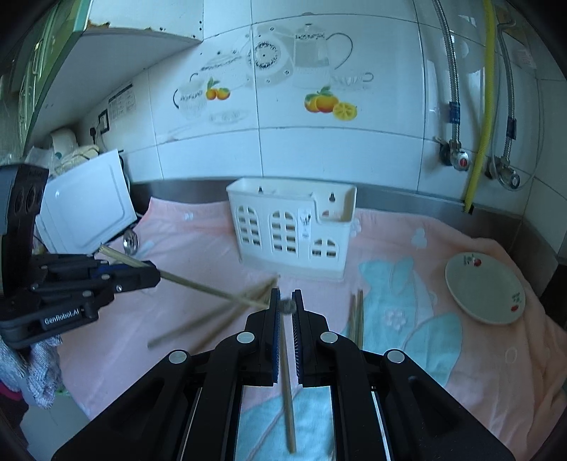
Please tell me the depth of point (329, 121) as seen from the camera. (Unit: centimetres) Format: JSON
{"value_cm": 36.0}
Please tell me the depth of point (245, 87) as seen from the camera. (Unit: centimetres) Format: JSON
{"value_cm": 36.3}
Please tell me the depth of point (223, 296) as seen from the camera. (Unit: centimetres) Format: JSON
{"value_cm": 32.8}
